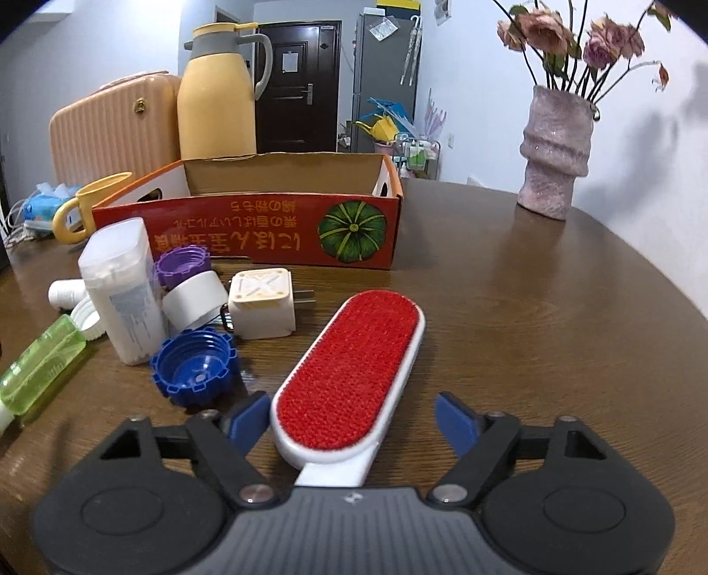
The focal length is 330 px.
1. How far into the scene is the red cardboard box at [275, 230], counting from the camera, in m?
Roughly 0.273 m from the viewpoint.
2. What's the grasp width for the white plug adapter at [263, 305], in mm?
I'd estimate 42 mm.
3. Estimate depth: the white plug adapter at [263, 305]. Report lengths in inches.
About 7.9 in.
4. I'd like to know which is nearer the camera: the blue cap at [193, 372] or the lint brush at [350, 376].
It's the lint brush.
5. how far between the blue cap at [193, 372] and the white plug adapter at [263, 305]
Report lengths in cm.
6.1 cm or so.
